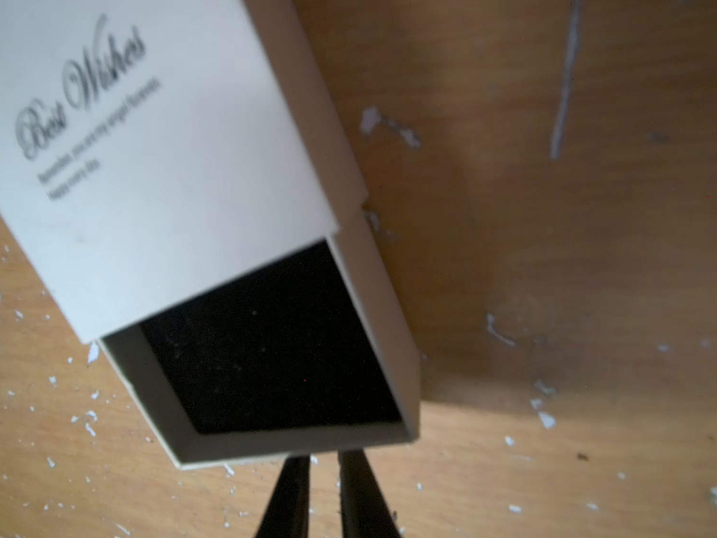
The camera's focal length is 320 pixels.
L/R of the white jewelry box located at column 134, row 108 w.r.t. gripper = left
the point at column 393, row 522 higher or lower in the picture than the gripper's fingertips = lower
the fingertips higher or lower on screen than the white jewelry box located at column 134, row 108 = lower
